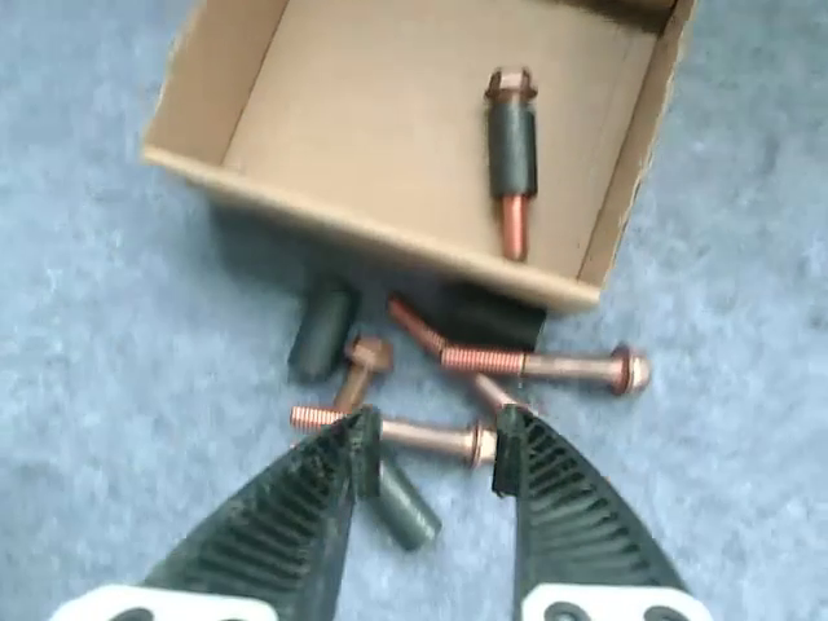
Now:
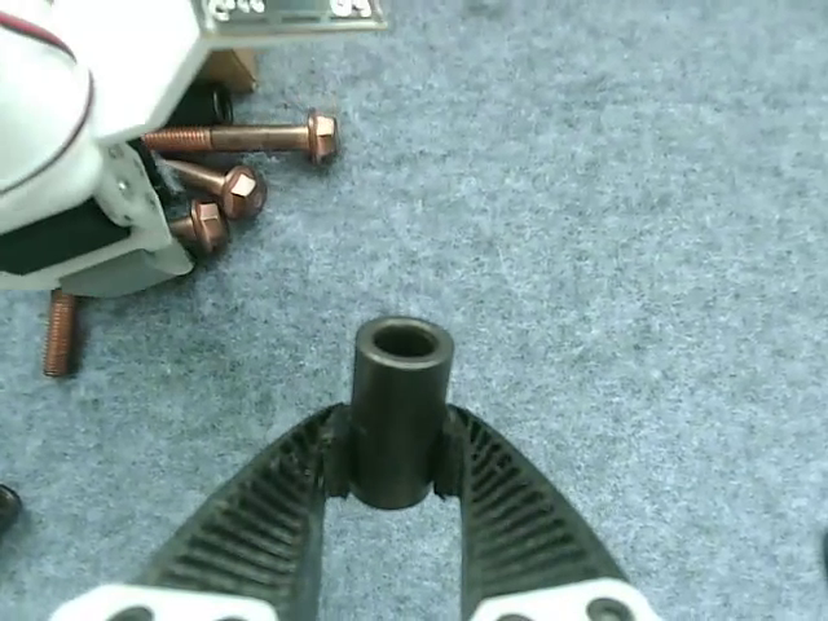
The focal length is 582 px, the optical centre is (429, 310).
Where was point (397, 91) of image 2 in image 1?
[708, 372]
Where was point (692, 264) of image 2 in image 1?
out of view
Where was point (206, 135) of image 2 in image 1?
[520, 358]
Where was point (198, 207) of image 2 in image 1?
[486, 426]
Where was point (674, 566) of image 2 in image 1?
out of view
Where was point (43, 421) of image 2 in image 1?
hidden
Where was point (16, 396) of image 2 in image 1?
hidden
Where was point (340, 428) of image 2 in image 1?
on the gripper
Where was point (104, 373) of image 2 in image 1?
hidden
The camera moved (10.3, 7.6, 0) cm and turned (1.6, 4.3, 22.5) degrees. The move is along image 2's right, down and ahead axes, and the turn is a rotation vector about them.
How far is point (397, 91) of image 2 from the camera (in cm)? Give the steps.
Match in image 1: (708, 372)
Lens distortion: small
Without the rotation = (708, 372) rotated by (-1.6, -4.3, -22.5) degrees = (663, 286)
Shift in x = 663 - 397 = 266 px
Pixels from centre = 663 - 429 = 234 px
Depth = (focal length * move right - pixels from centre * move ahead) / shift = (582 * 10.3 - 234 * 0) / 266 = (5994.6 - 0) / 266 = 5994.6 / 266 = 22.5 cm
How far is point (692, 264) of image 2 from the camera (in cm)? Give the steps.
Match in image 1: out of view, so can't triangulate
Depth ≈ 21.9 cm
